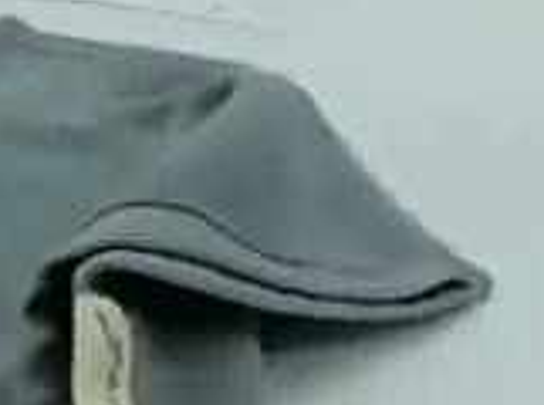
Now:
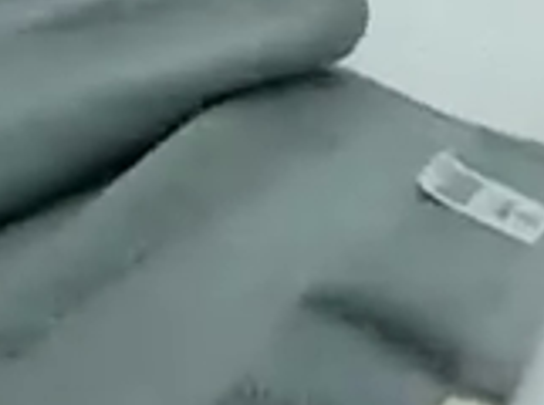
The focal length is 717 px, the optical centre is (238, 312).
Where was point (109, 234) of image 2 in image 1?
moved
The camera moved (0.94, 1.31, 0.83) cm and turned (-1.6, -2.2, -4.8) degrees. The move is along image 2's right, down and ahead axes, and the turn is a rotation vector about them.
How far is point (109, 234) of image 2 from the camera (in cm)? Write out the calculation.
Same point in image 1: it moved, so can't triangulate
Depth by eye: about 19.6 cm
